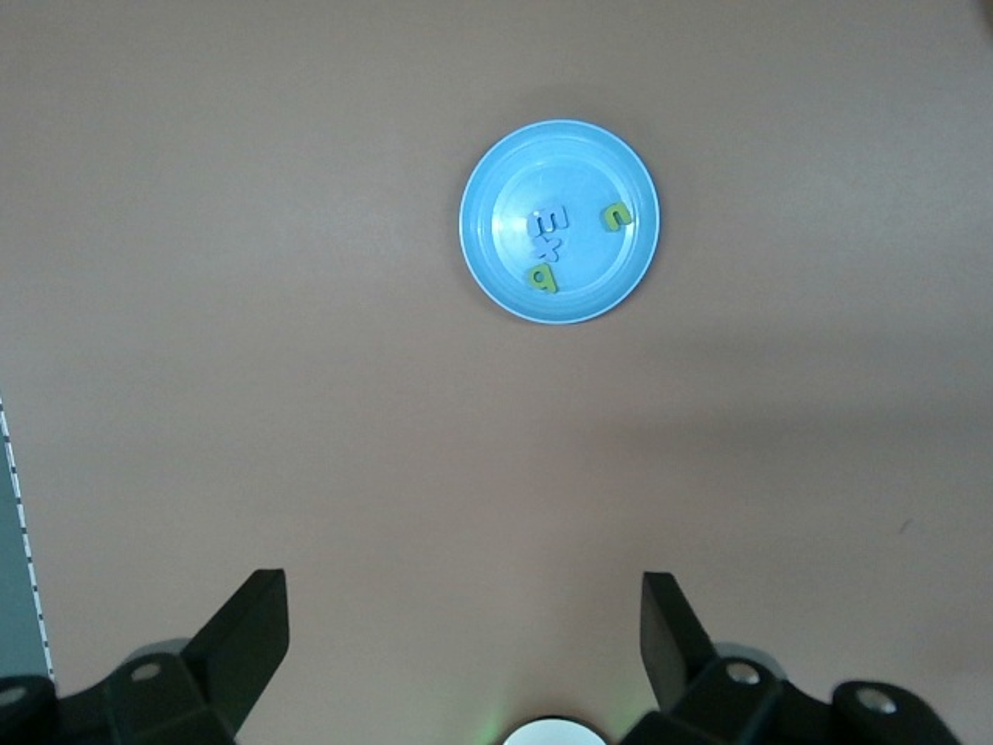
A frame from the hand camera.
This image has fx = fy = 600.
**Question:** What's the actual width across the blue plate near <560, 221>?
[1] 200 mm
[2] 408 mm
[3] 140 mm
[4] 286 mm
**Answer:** 1

